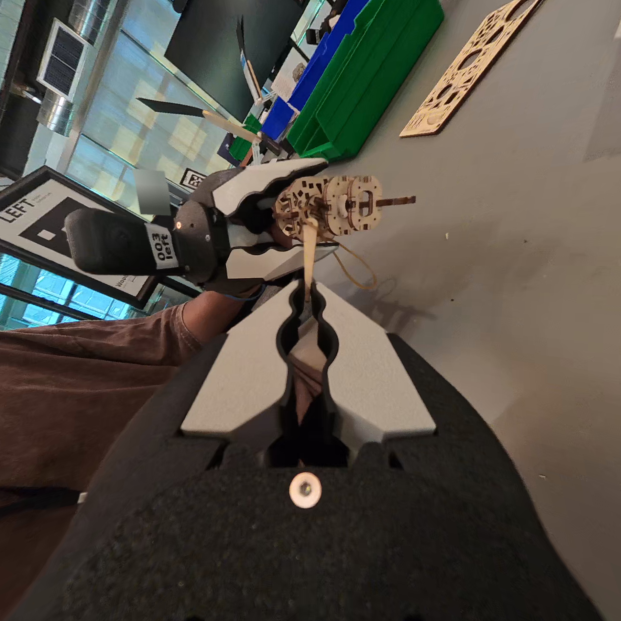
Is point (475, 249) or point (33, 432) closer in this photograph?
point (475, 249)

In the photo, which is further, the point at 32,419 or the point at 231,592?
the point at 32,419

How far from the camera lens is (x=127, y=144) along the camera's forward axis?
4.283 m

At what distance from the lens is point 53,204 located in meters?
0.561

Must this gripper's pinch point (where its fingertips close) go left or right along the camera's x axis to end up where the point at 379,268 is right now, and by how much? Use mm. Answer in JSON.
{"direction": "right", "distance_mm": 79}

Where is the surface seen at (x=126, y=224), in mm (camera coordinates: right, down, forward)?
(-140, -65, 198)

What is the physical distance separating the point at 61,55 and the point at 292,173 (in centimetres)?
495.5

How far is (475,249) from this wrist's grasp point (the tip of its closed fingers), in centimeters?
14.8

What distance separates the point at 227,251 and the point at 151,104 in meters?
1.208

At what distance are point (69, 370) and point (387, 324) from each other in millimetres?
368

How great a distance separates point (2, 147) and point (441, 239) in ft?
18.502

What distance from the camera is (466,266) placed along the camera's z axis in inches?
8.22

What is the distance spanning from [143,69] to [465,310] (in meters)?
5.821

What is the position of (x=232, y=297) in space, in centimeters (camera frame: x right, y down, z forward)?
(-11.6, -1.9, 38.6)

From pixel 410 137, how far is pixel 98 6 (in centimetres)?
489.2

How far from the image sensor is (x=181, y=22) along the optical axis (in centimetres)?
275.8

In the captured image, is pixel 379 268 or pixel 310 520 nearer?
pixel 310 520

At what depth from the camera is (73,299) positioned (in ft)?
13.433

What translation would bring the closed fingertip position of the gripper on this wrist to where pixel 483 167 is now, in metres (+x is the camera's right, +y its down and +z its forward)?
(0.160, -0.117, 0.087)

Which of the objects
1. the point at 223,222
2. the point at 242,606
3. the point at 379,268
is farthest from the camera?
the point at 379,268

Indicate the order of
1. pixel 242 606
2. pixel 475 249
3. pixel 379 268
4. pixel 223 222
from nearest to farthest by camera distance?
pixel 242 606 → pixel 475 249 → pixel 223 222 → pixel 379 268

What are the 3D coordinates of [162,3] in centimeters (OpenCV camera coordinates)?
(-207.1, -429.3, 363.8)

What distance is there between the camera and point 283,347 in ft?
0.308

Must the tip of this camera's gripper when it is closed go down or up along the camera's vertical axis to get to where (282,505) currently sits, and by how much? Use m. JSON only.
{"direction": "down", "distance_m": 0.051}

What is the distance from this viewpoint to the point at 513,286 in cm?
17.4

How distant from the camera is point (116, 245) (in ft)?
0.617

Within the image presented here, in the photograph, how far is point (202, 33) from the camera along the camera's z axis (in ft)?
9.267
